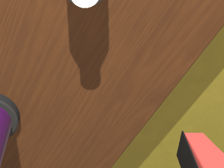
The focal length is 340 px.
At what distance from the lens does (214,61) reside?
1.358 meters

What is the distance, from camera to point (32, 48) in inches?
20.18

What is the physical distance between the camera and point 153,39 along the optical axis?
0.519m

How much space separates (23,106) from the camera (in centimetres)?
56.5

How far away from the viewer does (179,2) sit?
0.493 m

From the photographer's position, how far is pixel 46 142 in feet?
1.995

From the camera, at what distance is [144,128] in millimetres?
1508

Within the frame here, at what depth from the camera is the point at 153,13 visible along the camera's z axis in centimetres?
49.8

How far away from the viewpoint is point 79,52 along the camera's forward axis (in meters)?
0.521
